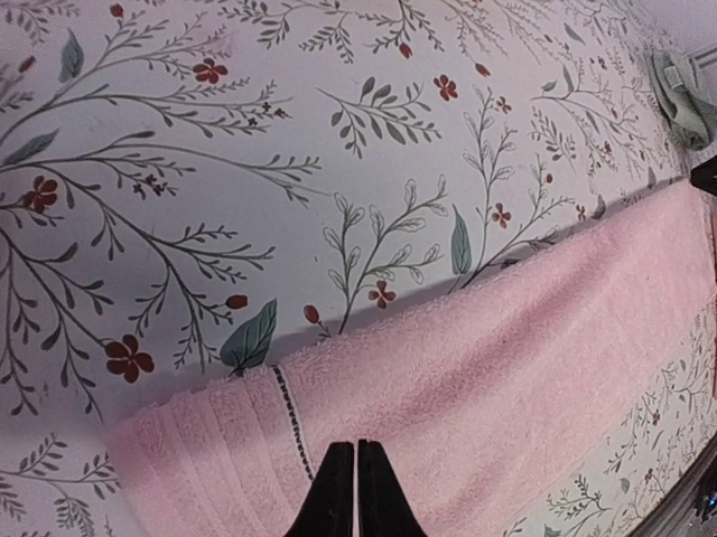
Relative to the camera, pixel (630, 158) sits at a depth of 28 cm.
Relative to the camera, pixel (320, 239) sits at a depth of 16 cm.
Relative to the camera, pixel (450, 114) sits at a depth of 20 cm.
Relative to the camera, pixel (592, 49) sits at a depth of 28 cm.
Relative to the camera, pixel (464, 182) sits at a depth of 19 cm.
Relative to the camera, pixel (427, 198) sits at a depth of 18 cm.
